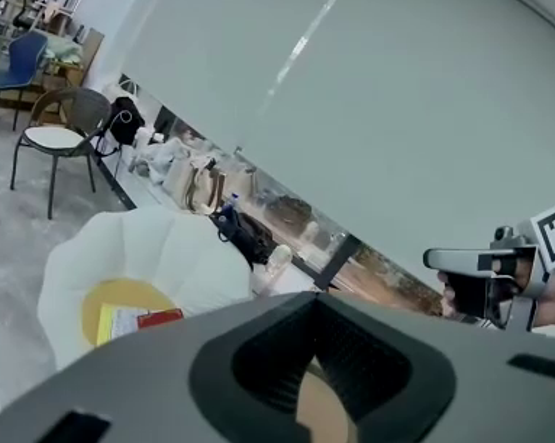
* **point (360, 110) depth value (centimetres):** 94.1
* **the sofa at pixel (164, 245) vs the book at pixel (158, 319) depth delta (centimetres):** 18.5
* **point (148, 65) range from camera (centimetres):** 146.1
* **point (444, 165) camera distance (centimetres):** 83.4
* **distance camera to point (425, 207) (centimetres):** 90.7
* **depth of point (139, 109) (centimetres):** 163.6
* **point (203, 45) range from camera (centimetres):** 122.6
